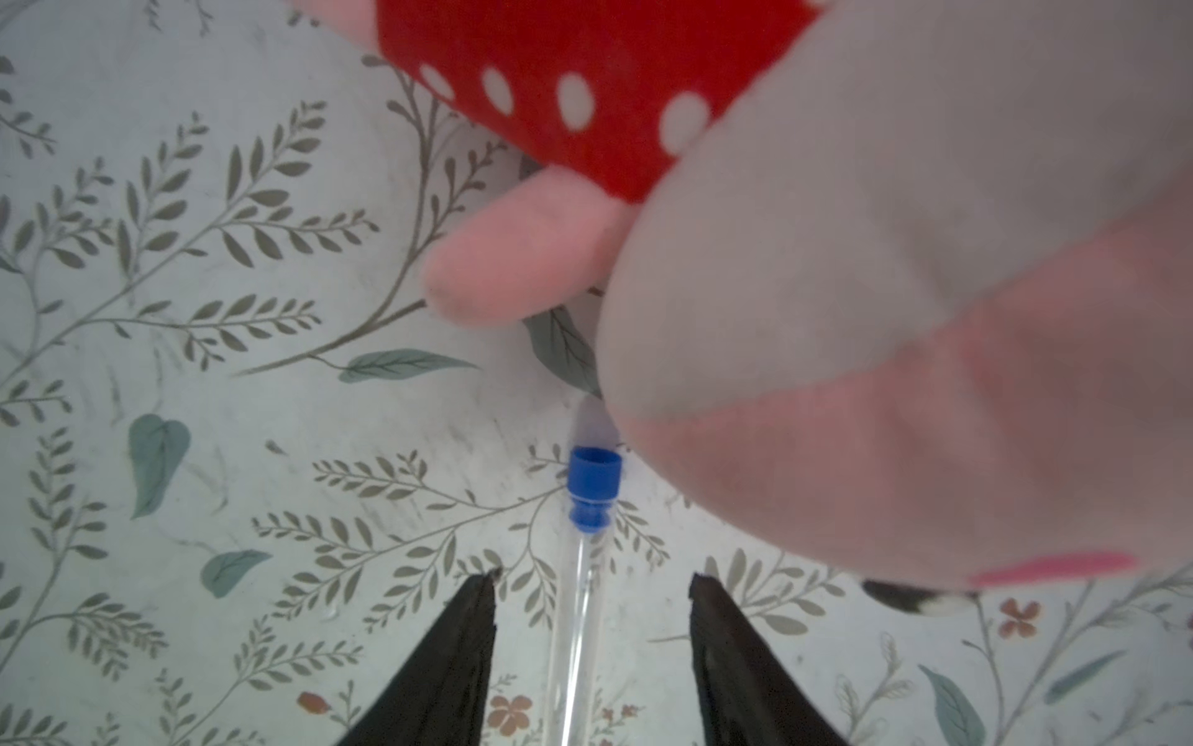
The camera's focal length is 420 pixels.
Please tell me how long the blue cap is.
0.024 m
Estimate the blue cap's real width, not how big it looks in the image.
0.015 m
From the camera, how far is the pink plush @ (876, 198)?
0.048 m
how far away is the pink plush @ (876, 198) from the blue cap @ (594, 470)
0.089 m
